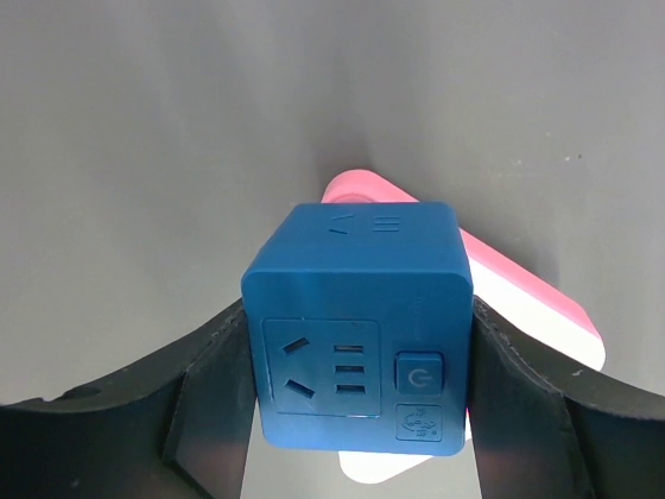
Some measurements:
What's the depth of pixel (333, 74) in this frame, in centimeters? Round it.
Seen from the camera, pixel (333, 74) lies at a depth of 18 centimeters.
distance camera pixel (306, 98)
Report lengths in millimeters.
The camera sees pixel (306, 98) at a depth of 184 millimeters.
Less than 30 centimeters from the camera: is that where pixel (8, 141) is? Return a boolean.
True
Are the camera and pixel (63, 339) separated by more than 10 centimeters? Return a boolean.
True
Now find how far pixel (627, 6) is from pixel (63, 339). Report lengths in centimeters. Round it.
The estimated distance from pixel (627, 6) to pixel (63, 339) is 28 centimeters.
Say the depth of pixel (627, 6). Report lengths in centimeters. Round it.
Looking through the camera, pixel (627, 6) is about 18 centimeters away.
